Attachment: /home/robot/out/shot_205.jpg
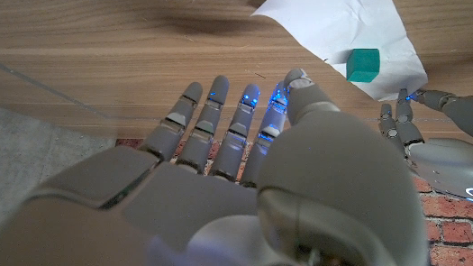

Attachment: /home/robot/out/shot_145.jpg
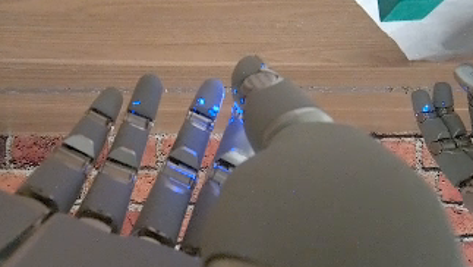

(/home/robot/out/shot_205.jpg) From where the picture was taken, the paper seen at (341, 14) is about 18.3 centimeters away.
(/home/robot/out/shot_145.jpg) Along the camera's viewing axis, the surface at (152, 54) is 31.7 centimeters out.
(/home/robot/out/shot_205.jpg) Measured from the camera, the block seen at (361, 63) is 22.4 centimeters away.
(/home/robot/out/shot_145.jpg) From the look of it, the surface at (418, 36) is 33.5 centimeters from the camera.
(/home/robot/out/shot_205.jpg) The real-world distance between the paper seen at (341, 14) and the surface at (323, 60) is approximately 7.2 centimeters.
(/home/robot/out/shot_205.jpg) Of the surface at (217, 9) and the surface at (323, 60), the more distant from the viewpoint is the surface at (323, 60).
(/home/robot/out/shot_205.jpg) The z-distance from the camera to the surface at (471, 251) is 63.5 centimeters.
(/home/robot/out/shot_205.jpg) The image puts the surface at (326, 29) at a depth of 20.1 centimeters.
